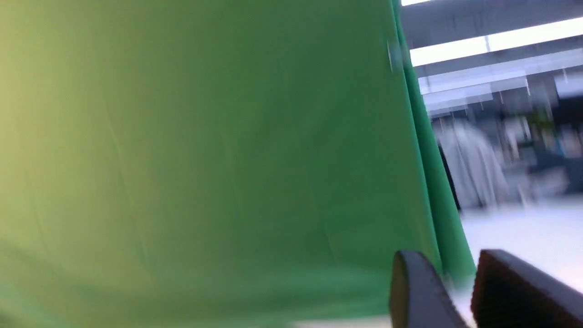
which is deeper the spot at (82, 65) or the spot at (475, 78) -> The spot at (475, 78)
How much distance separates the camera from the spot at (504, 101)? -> 193.7 inches
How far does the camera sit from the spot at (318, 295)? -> 29.8 inches
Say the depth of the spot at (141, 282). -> 29.3 inches
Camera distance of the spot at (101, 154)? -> 28.7 inches
